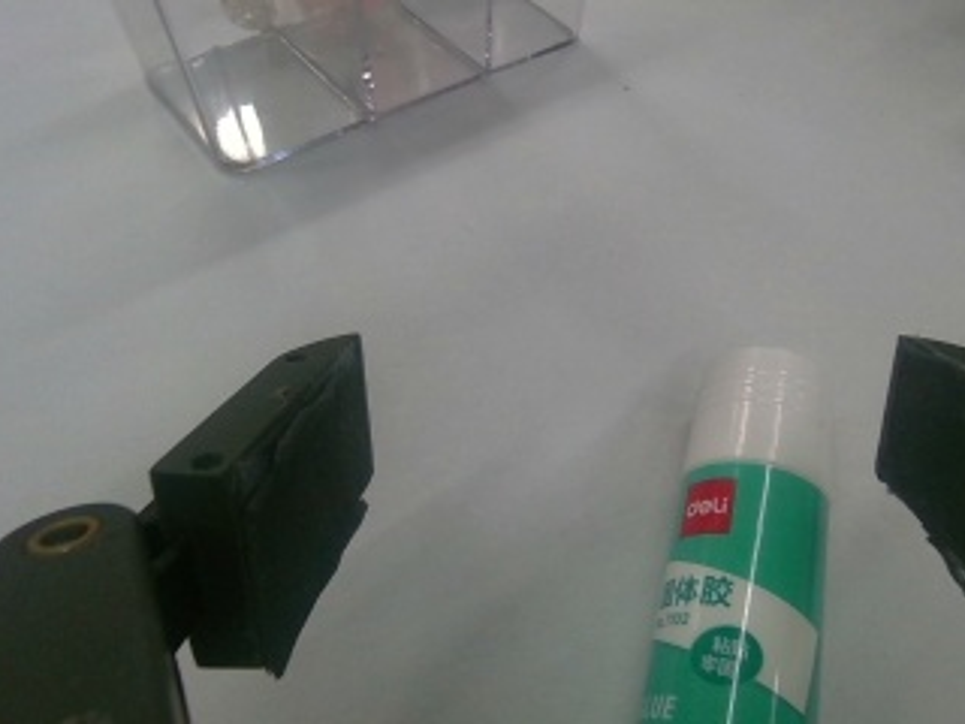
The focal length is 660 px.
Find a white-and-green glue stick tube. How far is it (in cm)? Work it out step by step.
Position in the image: (743, 595)
Opposite edges: (679, 531), (826, 545)
Apparent size = √((826 - 679)² + (545 - 531)²) = 148 px
Actual size ≈ 2.3 cm
Depth = focal length · actual size / apparent size = 660 · 2.3 / 148 = 10.3 cm
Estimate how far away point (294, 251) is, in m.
0.16
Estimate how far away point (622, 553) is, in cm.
12.2
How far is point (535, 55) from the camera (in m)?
0.21
